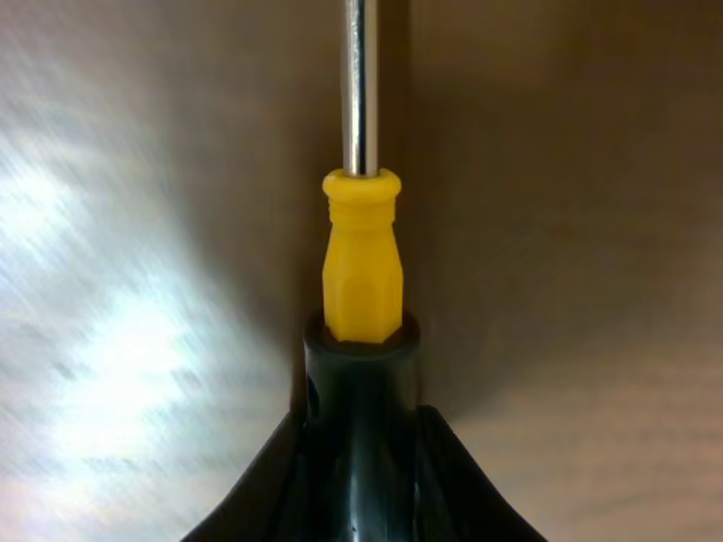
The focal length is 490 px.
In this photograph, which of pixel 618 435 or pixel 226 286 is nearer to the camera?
pixel 226 286

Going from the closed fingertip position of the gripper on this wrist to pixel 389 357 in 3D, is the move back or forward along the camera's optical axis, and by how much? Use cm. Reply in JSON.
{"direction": "back", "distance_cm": 2.2}

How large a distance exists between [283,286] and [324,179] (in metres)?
0.022

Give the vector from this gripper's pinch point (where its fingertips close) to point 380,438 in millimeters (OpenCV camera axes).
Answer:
(5, -8, -18)

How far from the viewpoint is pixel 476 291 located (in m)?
0.087

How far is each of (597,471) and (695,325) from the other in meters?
0.041

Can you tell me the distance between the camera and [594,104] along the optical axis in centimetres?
7.5

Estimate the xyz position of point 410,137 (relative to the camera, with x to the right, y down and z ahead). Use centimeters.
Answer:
(0.7, -2.0, 7.4)

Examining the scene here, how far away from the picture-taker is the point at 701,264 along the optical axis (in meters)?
0.090

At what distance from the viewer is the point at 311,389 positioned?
0.078 m

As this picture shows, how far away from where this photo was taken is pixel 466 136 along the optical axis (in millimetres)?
75

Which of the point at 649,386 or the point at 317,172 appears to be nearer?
the point at 317,172

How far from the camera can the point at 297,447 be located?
75mm

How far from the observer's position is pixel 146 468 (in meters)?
0.098

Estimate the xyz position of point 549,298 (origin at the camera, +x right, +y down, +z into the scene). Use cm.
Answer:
(3.4, 0.5, 9.0)

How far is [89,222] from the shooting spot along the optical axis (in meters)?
0.074

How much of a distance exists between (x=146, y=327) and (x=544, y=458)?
0.289 ft

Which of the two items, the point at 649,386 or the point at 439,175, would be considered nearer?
the point at 439,175

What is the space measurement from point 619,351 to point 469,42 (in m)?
0.067

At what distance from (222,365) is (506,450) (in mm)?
64

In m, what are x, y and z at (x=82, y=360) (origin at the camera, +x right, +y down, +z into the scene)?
(-0.049, 0.016, 0.085)

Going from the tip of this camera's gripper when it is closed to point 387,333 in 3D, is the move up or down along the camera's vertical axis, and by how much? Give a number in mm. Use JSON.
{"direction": "up", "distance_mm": 25}

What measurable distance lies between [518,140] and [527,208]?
0.46 inches

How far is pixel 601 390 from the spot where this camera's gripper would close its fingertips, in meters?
0.053

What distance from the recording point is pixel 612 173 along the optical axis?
0.263 ft
